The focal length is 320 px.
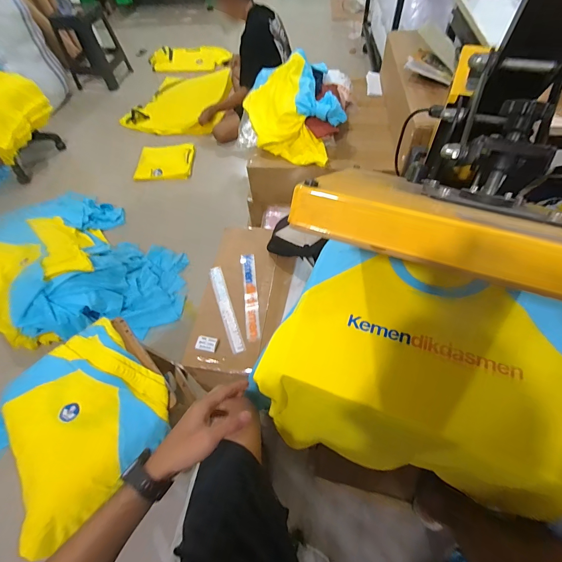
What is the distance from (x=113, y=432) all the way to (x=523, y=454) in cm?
71.3

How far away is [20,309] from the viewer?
1.178m

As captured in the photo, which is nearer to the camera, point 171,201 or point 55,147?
point 171,201

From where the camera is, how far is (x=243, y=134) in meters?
1.066

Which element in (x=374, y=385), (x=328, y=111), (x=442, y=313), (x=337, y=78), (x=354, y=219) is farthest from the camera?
(x=337, y=78)

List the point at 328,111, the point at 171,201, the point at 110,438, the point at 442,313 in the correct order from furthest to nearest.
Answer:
1. the point at 171,201
2. the point at 328,111
3. the point at 110,438
4. the point at 442,313

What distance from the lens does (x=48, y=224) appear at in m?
1.535

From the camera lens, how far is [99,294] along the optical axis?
131.7 cm

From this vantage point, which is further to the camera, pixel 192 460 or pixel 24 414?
pixel 24 414

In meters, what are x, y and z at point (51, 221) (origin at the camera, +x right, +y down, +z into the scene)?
(-1.135, -0.292, 1.569)

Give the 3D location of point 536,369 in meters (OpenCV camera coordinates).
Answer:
(0.354, 0.122, 0.444)

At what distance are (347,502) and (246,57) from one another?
220.7 centimetres

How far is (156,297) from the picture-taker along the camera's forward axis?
1.457 metres

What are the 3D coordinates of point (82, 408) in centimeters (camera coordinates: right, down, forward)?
(-42.4, 27.2, 67.4)

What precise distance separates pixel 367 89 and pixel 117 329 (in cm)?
121.9

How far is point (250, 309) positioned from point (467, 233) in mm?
616

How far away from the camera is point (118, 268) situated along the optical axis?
55.93 inches

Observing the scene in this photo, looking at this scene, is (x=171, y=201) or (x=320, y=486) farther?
(x=171, y=201)

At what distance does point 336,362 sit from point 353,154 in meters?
0.764

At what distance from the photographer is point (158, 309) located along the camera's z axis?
1435 mm

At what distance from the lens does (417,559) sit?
919mm

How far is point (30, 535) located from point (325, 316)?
69.5 cm

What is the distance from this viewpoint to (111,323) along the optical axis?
0.807 metres
